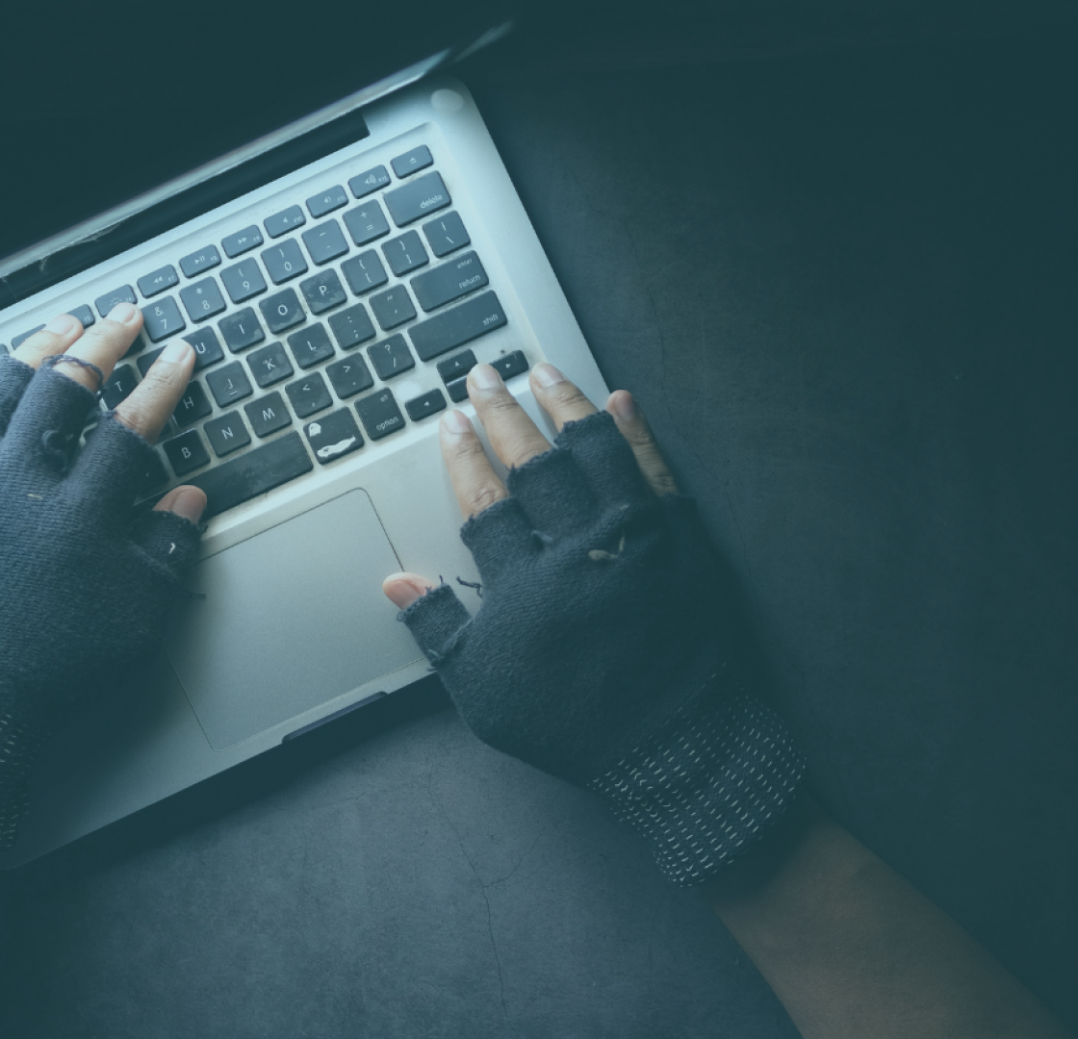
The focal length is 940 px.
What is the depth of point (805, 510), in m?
0.450
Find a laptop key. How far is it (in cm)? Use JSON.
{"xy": [253, 473], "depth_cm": 41.4}
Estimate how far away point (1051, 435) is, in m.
0.439
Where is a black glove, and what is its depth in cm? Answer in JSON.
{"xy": [611, 654], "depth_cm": 40.5}
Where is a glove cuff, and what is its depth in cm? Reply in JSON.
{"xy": [706, 784], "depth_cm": 41.3}
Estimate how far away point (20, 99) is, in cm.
36.7
